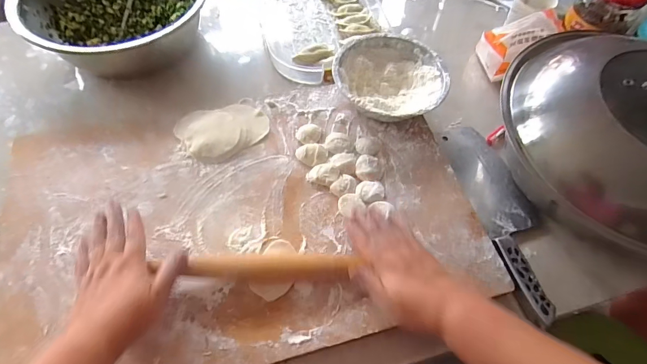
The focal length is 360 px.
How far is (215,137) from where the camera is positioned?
0.49 meters

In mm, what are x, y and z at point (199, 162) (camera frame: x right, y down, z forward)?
(-164, -26, 473)

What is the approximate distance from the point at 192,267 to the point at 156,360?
0.10 m

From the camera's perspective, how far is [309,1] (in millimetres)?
689

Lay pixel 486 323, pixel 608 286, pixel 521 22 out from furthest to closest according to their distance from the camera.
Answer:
pixel 521 22 → pixel 608 286 → pixel 486 323

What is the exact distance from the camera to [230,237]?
0.43 meters

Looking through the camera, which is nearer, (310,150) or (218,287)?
(218,287)

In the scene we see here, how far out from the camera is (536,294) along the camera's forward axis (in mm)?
409

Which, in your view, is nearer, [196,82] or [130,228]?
[130,228]

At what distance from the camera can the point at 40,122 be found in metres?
0.51

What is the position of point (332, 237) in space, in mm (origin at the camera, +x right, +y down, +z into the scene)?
(11, 67, 433)

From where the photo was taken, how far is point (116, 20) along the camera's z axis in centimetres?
61.0

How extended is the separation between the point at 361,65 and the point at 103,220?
397mm

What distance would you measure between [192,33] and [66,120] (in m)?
0.23

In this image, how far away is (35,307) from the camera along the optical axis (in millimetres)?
376

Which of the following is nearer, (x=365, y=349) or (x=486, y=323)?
(x=486, y=323)

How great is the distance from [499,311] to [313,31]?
53.4cm

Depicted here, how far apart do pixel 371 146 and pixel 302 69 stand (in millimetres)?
179

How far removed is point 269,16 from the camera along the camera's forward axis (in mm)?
663

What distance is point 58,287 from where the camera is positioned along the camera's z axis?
388 mm

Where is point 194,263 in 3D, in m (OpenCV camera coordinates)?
(-0.135, 0.085, 0.373)

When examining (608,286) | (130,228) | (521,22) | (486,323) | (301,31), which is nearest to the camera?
(486,323)

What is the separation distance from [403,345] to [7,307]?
42.2 centimetres
